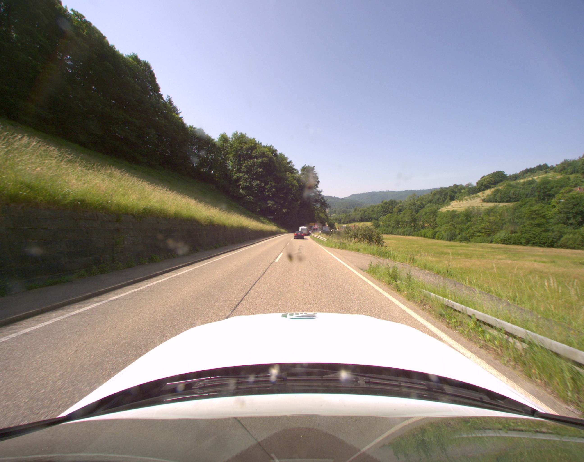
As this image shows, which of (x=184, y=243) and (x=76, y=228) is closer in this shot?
(x=76, y=228)

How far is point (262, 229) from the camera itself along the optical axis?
3969 centimetres

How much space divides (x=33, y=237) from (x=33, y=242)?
5.7 inches

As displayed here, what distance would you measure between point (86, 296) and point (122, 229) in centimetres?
389

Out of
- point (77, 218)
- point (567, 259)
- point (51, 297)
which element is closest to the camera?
point (51, 297)

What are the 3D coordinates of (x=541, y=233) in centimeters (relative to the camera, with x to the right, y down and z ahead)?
(8762, 139, 7810)

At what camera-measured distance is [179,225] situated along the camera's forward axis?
1230 cm

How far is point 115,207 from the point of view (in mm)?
8173

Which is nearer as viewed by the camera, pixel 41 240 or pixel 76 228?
pixel 41 240

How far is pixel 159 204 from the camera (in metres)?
10.8

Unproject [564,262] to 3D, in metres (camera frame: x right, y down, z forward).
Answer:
(55.88, 6.72, 45.47)

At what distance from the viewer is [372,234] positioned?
1034 inches

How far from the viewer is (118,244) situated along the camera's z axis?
7876mm

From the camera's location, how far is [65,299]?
15.2 ft

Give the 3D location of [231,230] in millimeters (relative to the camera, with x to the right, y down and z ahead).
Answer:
(-6401, 120, 21586)

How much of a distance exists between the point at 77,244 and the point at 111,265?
1198mm

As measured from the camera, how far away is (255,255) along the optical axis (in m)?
12.8

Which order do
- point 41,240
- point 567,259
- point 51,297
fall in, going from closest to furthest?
point 51,297
point 41,240
point 567,259

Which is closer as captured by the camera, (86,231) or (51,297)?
(51,297)

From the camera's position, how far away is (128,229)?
858 cm

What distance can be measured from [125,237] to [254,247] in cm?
1064

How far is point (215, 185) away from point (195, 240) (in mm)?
66894

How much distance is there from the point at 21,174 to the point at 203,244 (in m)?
9.41
